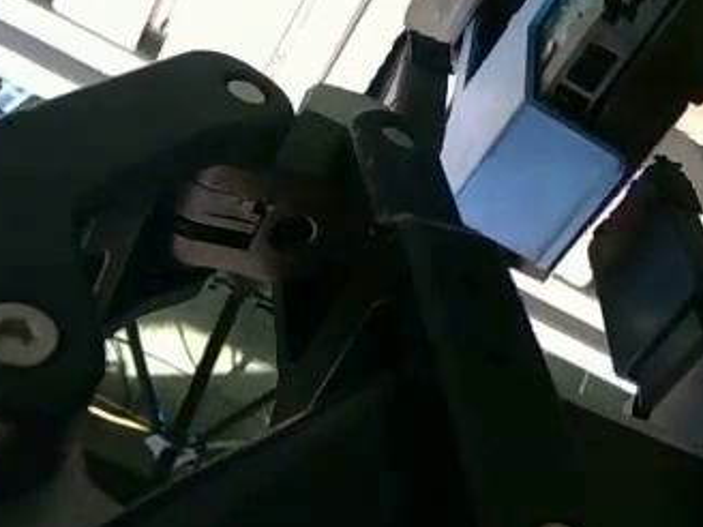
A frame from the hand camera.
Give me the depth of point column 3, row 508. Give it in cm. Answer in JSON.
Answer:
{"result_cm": 6.7}
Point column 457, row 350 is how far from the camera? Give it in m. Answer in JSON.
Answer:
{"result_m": 0.079}
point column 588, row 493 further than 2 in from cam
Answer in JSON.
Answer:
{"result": true}
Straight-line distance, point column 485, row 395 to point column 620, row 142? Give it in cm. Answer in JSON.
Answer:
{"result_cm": 8.1}
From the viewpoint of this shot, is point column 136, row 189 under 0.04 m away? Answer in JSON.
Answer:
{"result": false}
